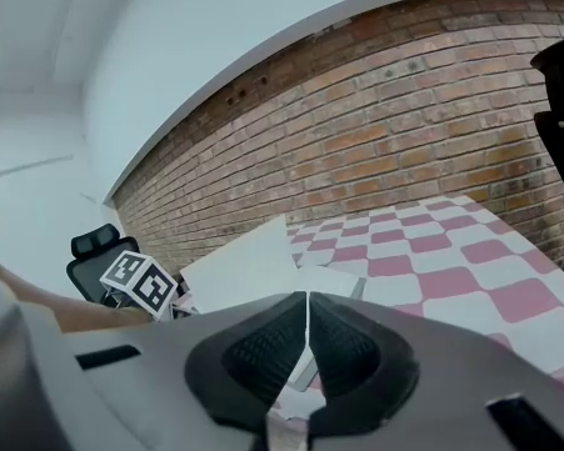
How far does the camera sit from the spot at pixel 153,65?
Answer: Roughly 0.729 m from the viewpoint.
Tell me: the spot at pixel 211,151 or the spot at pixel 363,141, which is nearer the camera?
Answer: The spot at pixel 363,141.
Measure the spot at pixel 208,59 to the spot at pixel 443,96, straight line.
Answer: It's about 0.883 m.
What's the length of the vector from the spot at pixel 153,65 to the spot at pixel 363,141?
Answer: Around 1.176 m, point to point.
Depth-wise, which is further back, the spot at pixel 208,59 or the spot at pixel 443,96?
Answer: The spot at pixel 208,59, it's more distant.
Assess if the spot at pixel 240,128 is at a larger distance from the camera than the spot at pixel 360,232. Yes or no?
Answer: Yes.
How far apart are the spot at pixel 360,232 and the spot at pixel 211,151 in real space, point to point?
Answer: They're about 0.810 m apart.
